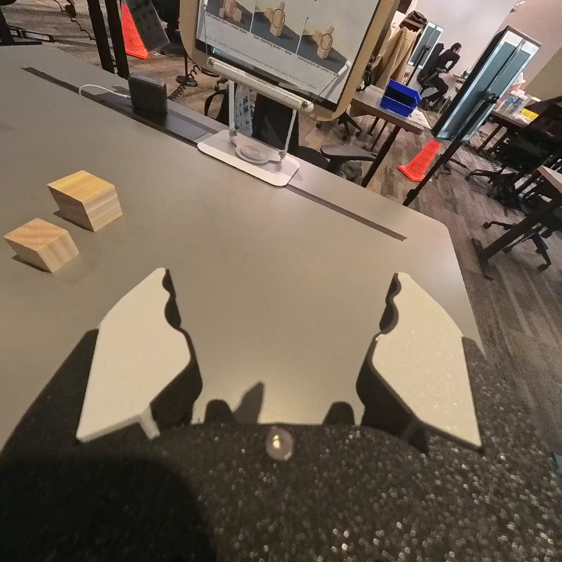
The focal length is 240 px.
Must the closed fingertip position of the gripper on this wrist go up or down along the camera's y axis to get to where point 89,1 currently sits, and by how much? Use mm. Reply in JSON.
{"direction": "up", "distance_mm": 2048}

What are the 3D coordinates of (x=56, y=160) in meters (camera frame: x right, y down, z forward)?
(-0.377, -0.202, 0.396)

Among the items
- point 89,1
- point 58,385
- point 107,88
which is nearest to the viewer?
point 58,385

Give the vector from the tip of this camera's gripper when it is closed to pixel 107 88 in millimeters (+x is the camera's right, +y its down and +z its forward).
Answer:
(-438, -475, 451)

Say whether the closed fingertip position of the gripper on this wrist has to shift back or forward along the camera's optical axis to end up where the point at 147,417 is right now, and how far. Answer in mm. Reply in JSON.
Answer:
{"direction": "back", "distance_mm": 86}

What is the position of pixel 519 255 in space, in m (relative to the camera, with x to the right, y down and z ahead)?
(2.471, -0.265, 2.438)

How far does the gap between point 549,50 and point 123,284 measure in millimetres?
7367

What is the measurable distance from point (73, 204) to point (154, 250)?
107 millimetres

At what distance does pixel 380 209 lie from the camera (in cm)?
61.4

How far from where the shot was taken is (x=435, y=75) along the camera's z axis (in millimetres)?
4140

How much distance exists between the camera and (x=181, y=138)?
0.55 metres

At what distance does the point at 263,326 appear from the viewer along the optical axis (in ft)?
1.04

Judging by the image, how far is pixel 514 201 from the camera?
3252 millimetres

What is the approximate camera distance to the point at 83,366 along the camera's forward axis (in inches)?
2.69

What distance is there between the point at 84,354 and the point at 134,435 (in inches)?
1.34

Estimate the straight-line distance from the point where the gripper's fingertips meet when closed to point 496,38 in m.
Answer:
1.18

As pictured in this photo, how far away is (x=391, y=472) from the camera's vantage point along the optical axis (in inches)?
1.79

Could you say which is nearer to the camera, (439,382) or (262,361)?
(439,382)

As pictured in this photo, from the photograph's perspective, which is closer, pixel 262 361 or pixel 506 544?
pixel 506 544

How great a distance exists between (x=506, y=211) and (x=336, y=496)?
4.43 m

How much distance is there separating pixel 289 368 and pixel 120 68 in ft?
9.38

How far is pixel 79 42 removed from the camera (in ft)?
8.62

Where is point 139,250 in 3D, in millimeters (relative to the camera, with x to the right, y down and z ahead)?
(-201, -44, 335)

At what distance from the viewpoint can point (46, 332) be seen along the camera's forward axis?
24.4cm

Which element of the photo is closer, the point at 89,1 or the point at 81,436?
the point at 81,436

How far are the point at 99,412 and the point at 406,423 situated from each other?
0.08 metres

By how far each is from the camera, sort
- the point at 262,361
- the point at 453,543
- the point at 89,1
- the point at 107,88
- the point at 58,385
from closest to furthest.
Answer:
1. the point at 453,543
2. the point at 58,385
3. the point at 262,361
4. the point at 107,88
5. the point at 89,1
